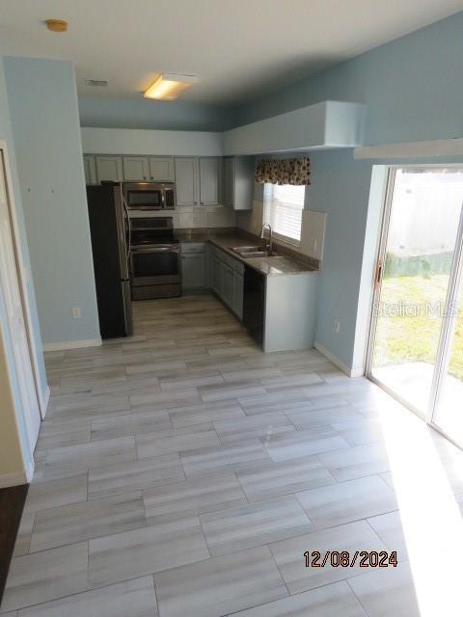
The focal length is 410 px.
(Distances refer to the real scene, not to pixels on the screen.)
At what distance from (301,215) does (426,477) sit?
2.97 meters

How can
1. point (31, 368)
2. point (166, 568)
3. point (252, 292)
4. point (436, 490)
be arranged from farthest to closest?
point (252, 292), point (31, 368), point (436, 490), point (166, 568)

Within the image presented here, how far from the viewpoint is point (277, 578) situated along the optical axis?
6.26ft

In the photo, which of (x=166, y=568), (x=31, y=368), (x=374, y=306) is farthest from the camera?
(x=374, y=306)

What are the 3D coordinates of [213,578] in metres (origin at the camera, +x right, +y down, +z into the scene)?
(-0.08, 1.25, 1.91)

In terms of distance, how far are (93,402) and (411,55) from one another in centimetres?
350

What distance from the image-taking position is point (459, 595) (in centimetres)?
185

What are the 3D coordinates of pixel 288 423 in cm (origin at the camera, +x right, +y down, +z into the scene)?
(43, 87, 312)

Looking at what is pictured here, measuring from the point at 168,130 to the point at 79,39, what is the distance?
110 inches

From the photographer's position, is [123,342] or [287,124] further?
[123,342]

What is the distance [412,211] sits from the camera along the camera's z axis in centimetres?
316

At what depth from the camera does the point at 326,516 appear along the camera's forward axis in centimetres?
227

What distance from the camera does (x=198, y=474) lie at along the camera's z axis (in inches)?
102

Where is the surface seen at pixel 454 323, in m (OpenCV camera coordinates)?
(1.53, 0.10, 2.81)

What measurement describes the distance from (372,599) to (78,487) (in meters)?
1.69

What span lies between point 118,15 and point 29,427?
107 inches

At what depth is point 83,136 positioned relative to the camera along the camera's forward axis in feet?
17.6

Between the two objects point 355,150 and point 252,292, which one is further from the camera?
point 252,292

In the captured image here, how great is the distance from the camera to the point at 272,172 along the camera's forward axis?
199 inches

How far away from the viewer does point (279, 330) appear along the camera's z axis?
14.1 ft

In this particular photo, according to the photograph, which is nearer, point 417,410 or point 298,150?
point 417,410

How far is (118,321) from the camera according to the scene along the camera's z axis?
15.3 feet

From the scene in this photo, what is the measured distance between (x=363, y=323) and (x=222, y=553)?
2359 mm
